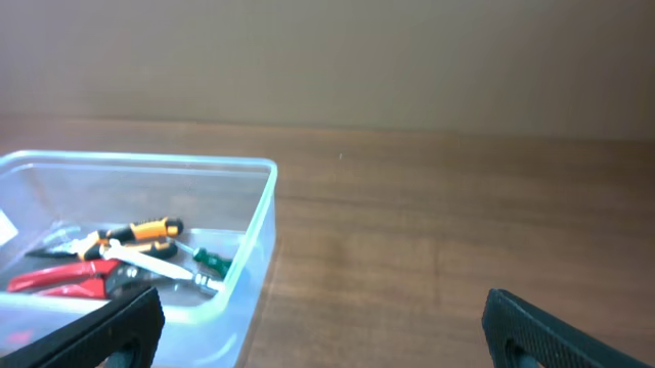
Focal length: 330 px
Where along the depth axis is the green screwdriver, counting from the camera? Report lengths in mm. Approx. 338 millimeters.
